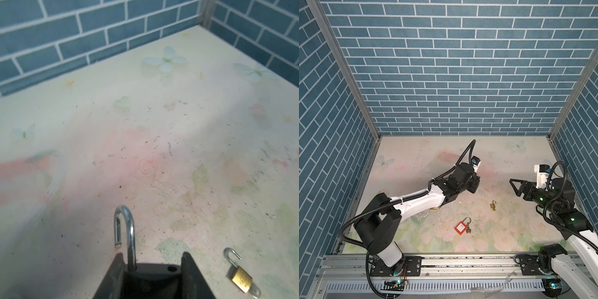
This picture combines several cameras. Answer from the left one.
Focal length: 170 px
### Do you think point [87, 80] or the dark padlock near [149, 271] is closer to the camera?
the dark padlock near [149, 271]

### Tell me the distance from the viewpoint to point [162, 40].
20.3 inches

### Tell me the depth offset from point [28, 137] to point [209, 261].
-3.9 inches

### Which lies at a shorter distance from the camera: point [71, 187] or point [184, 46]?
point [71, 187]

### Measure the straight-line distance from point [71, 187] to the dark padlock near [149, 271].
8.8 inches

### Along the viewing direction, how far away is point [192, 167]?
11.5 inches

